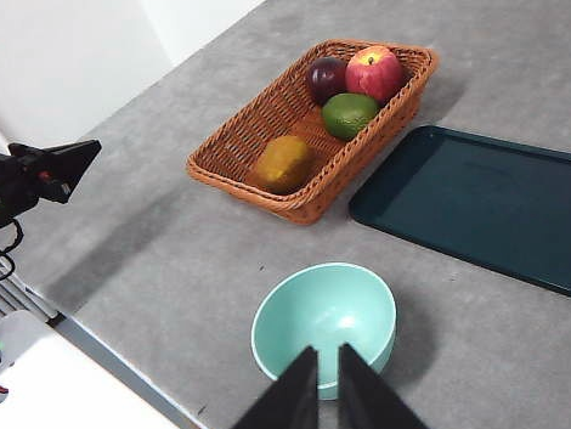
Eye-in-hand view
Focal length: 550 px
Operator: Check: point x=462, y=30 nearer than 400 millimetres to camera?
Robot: no
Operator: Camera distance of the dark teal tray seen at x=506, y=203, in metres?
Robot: 0.526
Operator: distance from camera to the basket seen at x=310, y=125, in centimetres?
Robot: 71.8
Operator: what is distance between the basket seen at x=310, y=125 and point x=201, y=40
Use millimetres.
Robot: 953
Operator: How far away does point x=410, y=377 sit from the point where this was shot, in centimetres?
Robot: 43.4
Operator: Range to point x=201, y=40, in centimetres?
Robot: 155.8
